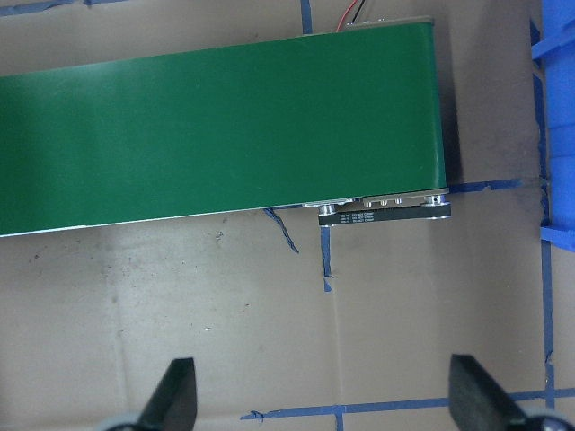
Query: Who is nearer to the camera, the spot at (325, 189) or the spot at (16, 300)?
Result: The spot at (325, 189).
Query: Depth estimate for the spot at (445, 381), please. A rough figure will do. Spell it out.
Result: Four hundred seventy millimetres.
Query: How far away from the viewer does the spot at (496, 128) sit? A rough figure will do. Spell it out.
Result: Four hundred forty-five millimetres.
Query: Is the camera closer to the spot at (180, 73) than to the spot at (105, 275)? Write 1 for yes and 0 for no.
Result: 1
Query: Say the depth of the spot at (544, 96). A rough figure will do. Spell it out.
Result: Four hundred forty millimetres.
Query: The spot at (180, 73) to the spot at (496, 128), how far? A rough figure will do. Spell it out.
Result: Three hundred twenty-nine millimetres.
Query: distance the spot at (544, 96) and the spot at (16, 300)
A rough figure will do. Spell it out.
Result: Six hundred twenty-nine millimetres.
